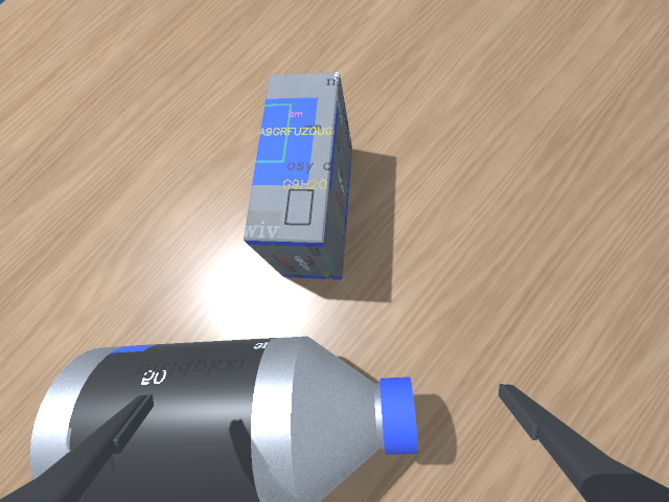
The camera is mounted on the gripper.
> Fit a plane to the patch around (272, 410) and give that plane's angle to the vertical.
79°
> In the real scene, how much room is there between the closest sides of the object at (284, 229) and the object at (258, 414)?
0.036 m
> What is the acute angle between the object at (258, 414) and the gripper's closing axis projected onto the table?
1°
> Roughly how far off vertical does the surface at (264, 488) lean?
52°
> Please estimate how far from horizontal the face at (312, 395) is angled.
41°
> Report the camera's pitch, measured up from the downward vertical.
20°
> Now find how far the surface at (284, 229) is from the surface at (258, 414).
0.072 m
